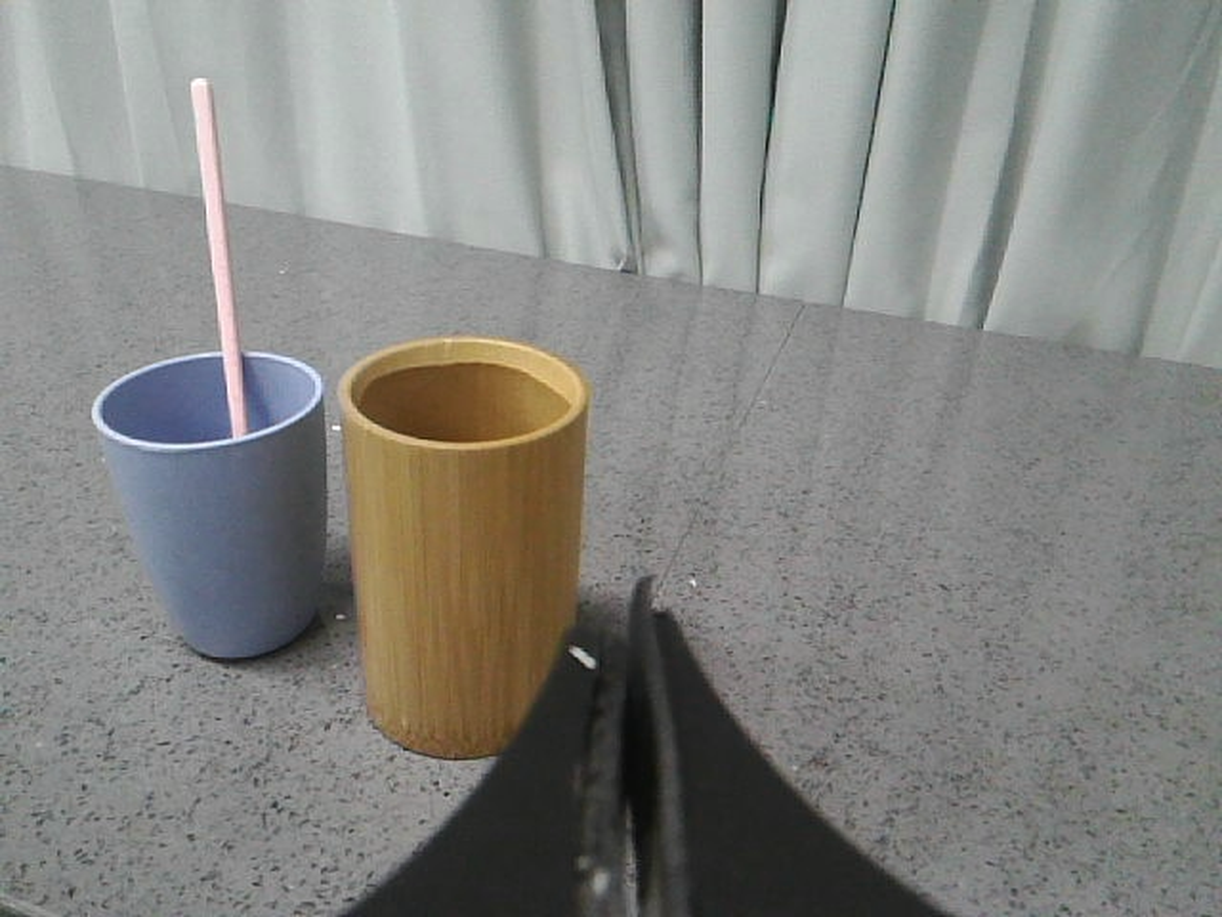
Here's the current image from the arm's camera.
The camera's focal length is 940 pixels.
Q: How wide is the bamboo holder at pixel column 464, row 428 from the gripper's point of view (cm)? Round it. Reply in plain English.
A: The real-world width of the bamboo holder at pixel column 464, row 428 is close to 8 centimeters.
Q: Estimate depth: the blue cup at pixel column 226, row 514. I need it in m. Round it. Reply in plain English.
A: The blue cup at pixel column 226, row 514 sits 0.33 meters from the camera.
